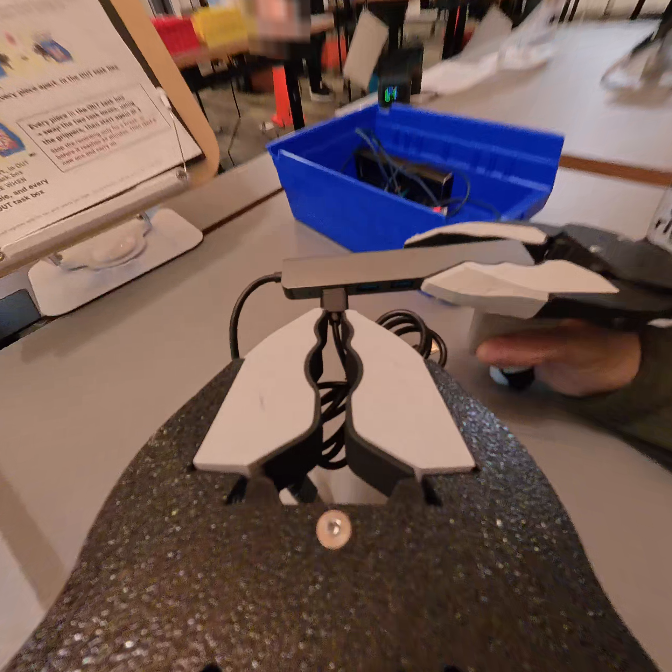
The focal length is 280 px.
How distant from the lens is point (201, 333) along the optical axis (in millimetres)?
317

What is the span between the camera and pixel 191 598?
4.1 centimetres

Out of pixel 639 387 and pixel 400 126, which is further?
pixel 400 126

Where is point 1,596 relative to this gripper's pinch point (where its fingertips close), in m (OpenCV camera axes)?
(-0.218, 0.181, 0.041)

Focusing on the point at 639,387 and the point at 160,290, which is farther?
the point at 160,290

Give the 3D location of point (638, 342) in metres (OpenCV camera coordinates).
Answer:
(0.184, 0.004, 0.171)

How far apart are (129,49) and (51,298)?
1.020 feet

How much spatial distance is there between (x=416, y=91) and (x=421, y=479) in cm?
93.9

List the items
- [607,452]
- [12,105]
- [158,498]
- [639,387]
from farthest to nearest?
[12,105]
[607,452]
[639,387]
[158,498]

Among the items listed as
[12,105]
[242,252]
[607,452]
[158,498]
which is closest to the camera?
[158,498]

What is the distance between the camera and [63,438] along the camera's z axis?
0.828 ft

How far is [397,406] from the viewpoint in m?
0.077

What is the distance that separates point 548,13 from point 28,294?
134.2 cm

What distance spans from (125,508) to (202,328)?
0.953 ft

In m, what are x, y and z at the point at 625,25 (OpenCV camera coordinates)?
(1.053, -1.128, 1.025)

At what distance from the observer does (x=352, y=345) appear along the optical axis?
0.101m

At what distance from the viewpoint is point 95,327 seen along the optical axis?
1.109 ft

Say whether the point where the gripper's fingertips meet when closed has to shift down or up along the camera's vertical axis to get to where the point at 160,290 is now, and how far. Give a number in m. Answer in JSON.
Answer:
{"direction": "up", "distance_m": 0.049}

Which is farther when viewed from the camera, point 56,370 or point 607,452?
point 56,370

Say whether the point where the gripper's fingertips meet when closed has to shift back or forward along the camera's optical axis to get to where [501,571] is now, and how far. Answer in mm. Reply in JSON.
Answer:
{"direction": "back", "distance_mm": 99}

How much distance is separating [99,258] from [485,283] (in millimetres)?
508

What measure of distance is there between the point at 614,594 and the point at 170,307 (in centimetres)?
44.7

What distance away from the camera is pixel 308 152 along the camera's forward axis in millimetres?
411

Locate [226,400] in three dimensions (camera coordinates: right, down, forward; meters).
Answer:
(-0.031, 0.018, 0.079)

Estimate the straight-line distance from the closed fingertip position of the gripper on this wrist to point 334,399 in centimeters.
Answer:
4.3

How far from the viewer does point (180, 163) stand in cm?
34.2

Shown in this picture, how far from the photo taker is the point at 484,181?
38.0 cm
